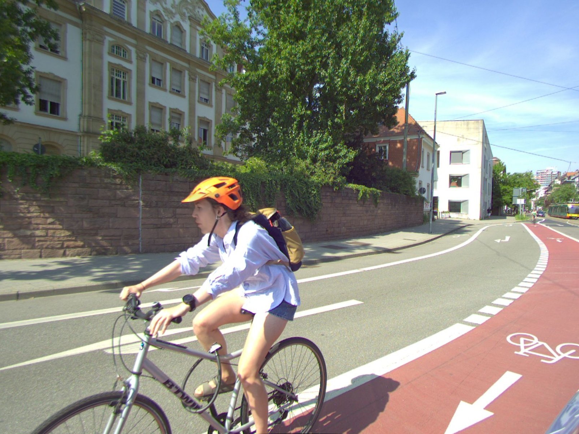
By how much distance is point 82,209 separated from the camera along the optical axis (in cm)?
972

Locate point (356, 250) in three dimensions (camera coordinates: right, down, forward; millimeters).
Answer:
(2486, 1161, 13024)

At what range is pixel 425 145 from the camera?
114 ft

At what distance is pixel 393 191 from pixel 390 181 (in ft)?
7.78

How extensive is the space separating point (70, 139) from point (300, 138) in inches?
732

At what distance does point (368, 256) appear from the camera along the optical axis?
40.1 ft

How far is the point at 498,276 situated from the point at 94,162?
34.9 ft

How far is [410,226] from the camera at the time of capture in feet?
87.2

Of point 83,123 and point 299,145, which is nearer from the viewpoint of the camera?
point 299,145

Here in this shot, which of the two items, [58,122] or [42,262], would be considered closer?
[42,262]

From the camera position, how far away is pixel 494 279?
26.2 ft

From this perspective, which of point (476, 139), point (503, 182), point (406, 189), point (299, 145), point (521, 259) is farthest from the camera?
point (503, 182)

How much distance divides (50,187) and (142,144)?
9.19 ft

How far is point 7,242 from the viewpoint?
29.7 ft

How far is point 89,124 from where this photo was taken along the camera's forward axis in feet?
92.0

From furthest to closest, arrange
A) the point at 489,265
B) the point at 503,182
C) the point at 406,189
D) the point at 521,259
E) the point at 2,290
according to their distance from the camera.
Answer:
the point at 503,182 > the point at 406,189 > the point at 521,259 > the point at 489,265 > the point at 2,290

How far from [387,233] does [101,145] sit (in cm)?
1462

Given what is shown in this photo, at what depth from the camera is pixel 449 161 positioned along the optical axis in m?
51.2

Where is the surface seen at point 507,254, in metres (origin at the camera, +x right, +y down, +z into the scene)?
(7.89, 1.30, 12.68)

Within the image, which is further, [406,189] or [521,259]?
[406,189]

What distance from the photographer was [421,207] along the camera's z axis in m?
29.8

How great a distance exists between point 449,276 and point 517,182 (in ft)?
272

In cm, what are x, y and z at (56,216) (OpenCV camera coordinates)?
(-596, -1, 947)
